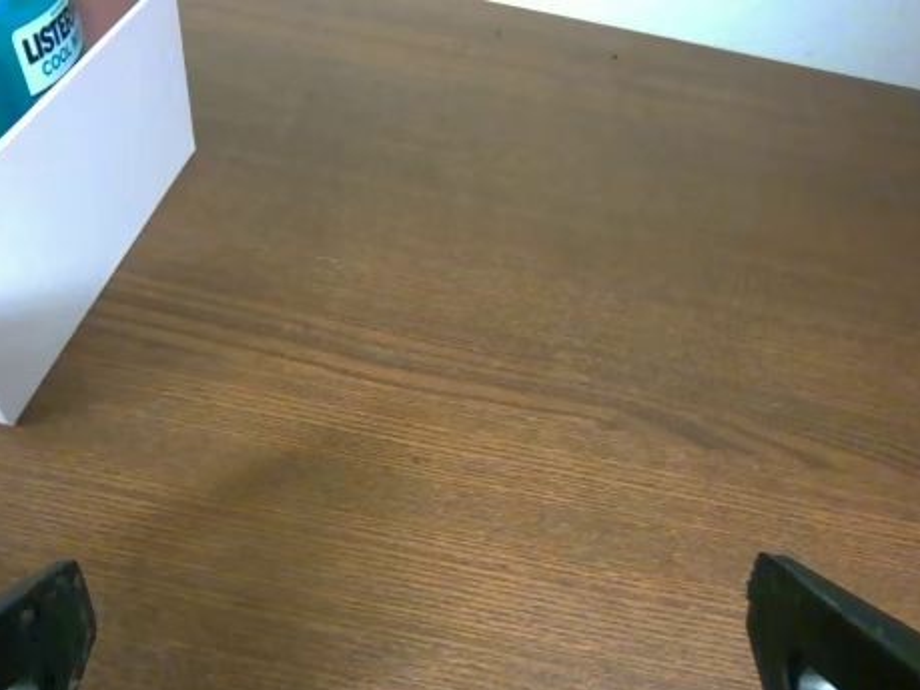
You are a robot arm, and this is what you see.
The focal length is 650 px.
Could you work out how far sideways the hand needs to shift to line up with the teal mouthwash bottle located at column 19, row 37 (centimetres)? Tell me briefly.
From here, 14.0 cm to the left.
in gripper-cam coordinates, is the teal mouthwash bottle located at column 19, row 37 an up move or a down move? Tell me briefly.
Up in the wrist-cam view.
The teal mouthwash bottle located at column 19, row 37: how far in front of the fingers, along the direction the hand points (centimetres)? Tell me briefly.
18.7 cm in the pointing direction.
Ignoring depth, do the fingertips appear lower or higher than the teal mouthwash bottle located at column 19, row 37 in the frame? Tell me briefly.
The fingertips are lower in the frame.
